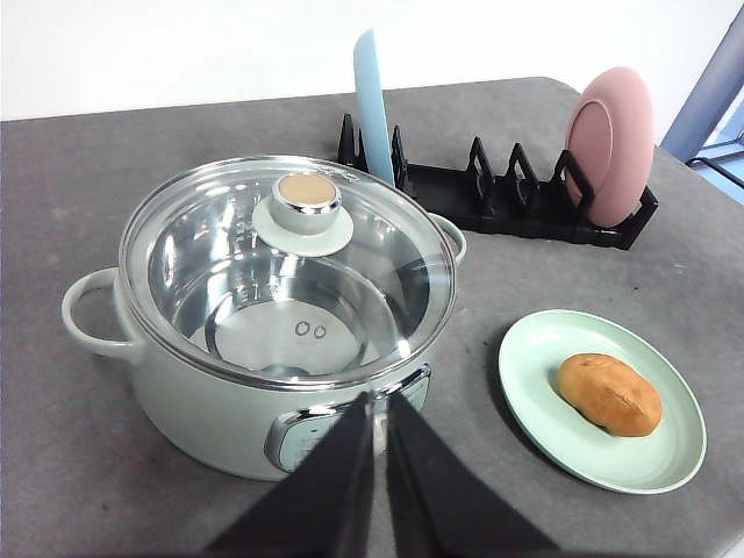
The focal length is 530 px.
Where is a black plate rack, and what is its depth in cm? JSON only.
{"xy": [515, 204], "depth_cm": 75.2}
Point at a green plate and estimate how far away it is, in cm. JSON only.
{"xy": [655, 464], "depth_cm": 48.3}
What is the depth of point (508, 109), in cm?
101.0
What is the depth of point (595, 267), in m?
0.693
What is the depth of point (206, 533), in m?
0.373
